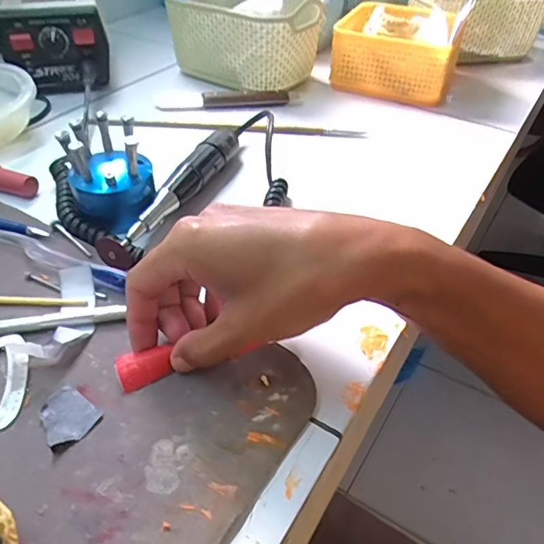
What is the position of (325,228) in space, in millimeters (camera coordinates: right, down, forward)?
(24, -20, 230)

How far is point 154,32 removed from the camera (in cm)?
76.7

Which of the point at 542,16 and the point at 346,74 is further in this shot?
the point at 542,16

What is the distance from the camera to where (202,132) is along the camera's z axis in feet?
1.608

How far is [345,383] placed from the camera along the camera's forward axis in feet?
0.921

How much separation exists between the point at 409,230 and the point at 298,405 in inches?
4.17

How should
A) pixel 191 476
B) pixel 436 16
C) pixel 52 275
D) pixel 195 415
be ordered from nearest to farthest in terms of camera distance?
pixel 191 476, pixel 195 415, pixel 52 275, pixel 436 16

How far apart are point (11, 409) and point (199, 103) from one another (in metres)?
0.371

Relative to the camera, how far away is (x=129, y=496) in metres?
0.228

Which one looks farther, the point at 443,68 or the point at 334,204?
the point at 334,204

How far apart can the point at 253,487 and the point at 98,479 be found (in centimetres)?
7.0

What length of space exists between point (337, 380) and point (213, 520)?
0.099m

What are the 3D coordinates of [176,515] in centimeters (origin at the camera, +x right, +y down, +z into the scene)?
(-4.1, 10.6, 22.2)

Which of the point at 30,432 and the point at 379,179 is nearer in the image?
the point at 30,432

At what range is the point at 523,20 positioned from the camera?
0.617m

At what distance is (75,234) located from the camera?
360 mm

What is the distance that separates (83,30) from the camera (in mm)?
521

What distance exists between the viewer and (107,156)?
1.241ft

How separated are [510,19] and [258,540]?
65.1cm

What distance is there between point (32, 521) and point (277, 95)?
45.2 centimetres

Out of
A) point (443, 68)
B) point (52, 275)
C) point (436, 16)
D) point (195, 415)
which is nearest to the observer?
point (195, 415)

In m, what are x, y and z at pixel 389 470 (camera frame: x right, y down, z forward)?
(0.237, 0.401, 1.032)

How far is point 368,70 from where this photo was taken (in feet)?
1.817
